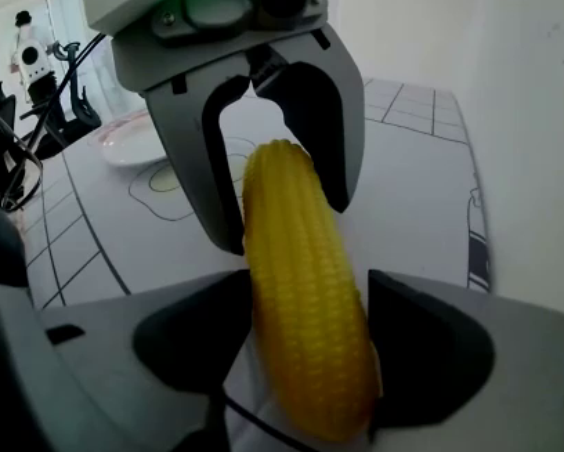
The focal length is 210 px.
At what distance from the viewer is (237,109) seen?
283 millimetres

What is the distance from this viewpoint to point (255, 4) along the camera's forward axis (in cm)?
4.8

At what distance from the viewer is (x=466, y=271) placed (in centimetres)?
10.4

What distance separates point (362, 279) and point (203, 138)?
0.111 meters

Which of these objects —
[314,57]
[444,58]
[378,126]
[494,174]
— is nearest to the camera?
[314,57]

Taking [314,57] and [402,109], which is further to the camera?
[402,109]

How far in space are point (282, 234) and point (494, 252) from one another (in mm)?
143

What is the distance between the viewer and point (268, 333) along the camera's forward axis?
83 millimetres

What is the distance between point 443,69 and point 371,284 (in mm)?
446

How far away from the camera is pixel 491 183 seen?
4.88 inches

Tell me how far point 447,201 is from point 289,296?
14.6 cm

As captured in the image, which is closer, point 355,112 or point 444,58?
point 355,112

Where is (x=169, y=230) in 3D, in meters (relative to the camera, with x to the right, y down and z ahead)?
(-0.086, 0.006, 0.154)

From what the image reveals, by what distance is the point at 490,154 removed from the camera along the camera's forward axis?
0.432 ft

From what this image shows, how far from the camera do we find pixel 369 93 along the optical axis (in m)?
0.284

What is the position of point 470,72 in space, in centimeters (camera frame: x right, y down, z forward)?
(30.6, -23.1, 19.1)

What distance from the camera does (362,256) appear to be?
0.409 ft

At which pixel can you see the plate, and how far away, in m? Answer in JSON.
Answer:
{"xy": [129, 147], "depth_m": 0.241}
